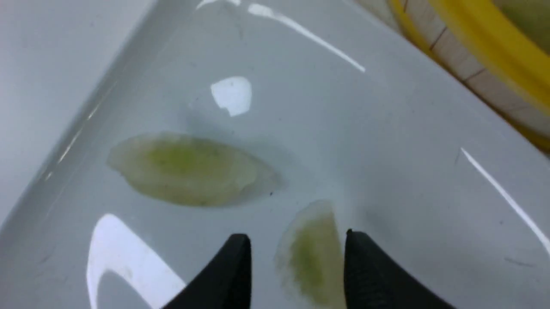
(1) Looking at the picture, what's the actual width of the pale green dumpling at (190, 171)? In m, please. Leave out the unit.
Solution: 0.036
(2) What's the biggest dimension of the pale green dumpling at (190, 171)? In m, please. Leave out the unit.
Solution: 0.078
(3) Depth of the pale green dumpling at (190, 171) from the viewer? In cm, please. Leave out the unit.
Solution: 20.2
